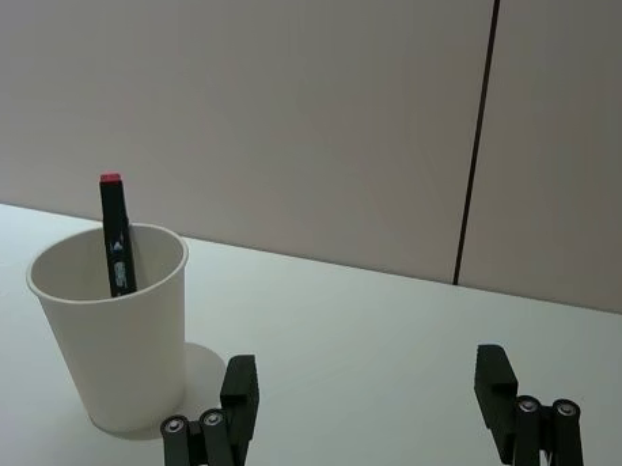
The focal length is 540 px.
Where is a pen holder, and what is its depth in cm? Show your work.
Location: (114, 338)
Edge pixels: (63, 352), (184, 297)
Span in pixels = sqrt((184 - 63)**2 + (352 - 297)**2) = 133 px
Physical span ~ 7.4 cm
Depth = focal length * physical span / span in pixels = 540 * 7.4 / 133 = 30.0 cm
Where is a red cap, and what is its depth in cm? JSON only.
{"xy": [112, 178], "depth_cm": 34.2}
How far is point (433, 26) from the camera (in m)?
0.412
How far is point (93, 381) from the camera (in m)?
0.318
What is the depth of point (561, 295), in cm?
48.4
